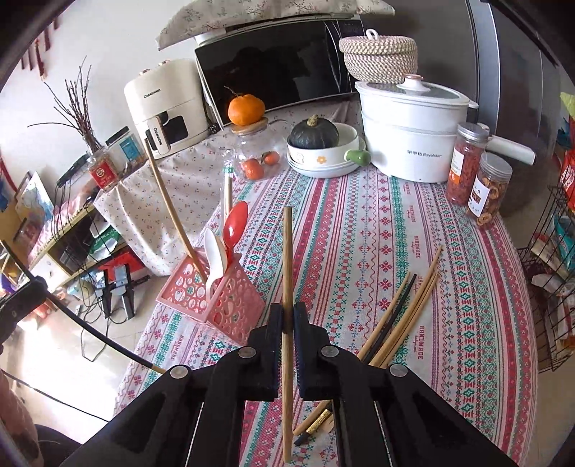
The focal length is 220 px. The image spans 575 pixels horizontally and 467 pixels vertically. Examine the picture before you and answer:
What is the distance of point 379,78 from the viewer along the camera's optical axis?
0.30 m

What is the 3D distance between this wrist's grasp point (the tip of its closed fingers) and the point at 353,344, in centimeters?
13.4

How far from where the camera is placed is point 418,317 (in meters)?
0.22

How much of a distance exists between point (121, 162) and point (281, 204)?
22.81 inches

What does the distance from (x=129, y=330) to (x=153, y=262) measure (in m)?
0.30

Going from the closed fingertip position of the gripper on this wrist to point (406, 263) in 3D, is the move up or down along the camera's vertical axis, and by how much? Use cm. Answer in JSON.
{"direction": "up", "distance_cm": 2.2}

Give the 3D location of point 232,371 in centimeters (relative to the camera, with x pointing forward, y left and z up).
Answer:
(6.9, 2.0, -4.2)

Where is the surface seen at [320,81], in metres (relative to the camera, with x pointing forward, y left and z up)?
(0.457, -0.084, 0.460)

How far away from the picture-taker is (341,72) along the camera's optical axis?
17.27 inches

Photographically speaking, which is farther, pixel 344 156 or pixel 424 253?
pixel 344 156

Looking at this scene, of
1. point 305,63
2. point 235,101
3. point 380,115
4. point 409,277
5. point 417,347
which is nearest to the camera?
point 417,347

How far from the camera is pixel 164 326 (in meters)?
0.29

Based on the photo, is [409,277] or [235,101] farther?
[235,101]

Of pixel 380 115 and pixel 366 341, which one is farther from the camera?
pixel 380 115

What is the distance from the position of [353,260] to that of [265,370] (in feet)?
0.80

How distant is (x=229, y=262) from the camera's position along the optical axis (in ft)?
0.66

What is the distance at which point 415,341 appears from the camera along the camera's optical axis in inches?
8.04

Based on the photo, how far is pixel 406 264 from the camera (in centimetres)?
27.0

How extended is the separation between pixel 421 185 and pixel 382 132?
4.96 inches

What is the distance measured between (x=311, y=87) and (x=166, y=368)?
68.2cm

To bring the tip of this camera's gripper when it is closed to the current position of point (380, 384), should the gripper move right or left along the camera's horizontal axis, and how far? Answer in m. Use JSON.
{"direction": "right", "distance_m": 0.033}

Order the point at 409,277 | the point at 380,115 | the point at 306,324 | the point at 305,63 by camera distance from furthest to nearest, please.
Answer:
the point at 305,63 → the point at 380,115 → the point at 409,277 → the point at 306,324

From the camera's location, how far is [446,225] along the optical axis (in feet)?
0.95

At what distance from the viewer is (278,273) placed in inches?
12.24

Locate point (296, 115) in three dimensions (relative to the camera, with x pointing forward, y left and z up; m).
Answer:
(0.545, -0.020, 0.393)

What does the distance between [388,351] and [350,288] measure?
0.310 feet

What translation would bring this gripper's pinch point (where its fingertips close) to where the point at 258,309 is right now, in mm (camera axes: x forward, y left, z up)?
(137, 39, -33)
